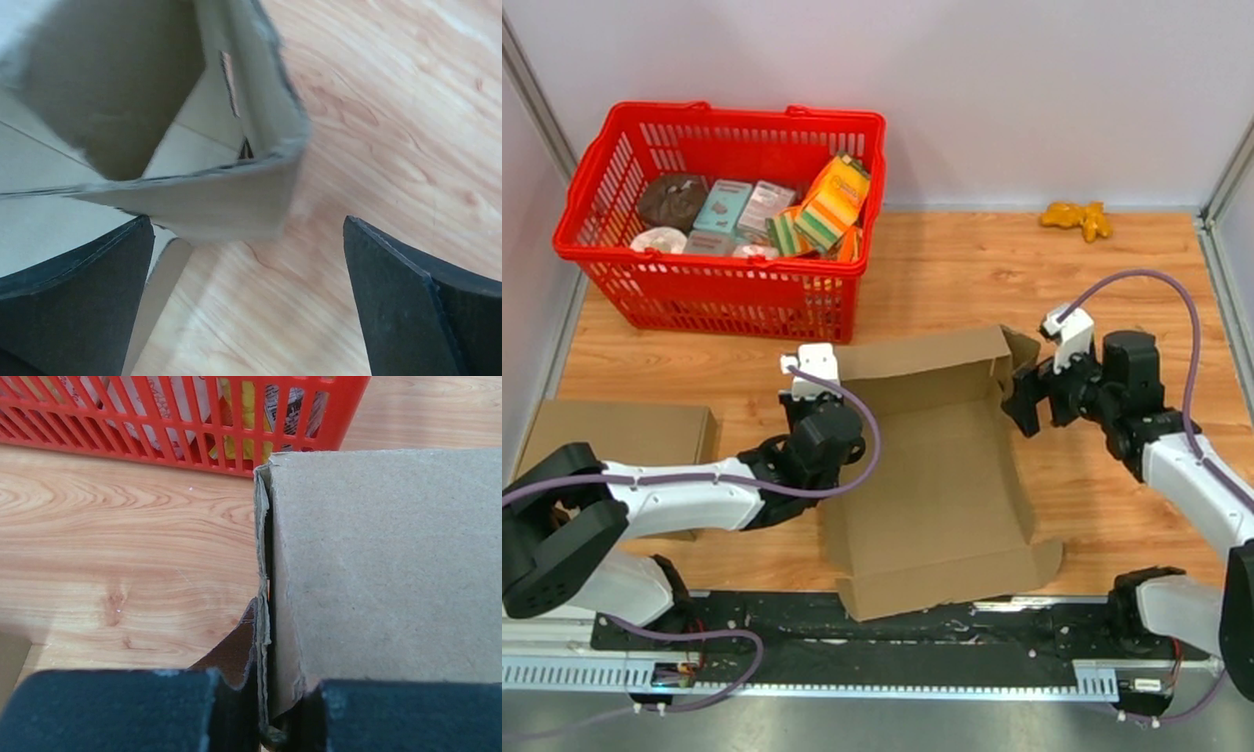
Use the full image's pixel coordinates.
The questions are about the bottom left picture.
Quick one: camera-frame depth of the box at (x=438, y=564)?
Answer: Around 83 mm.
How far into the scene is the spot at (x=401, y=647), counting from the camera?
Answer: Approximately 71 mm.
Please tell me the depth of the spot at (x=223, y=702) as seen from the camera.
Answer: Somewhere near 37 mm.
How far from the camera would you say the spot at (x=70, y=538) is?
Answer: I'd say 287 mm.
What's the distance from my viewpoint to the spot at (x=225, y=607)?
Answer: The spot at (x=225, y=607) sits about 256 mm away.
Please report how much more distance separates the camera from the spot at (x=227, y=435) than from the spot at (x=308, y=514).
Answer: Looks like 157 mm.
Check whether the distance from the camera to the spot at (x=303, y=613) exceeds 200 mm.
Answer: no
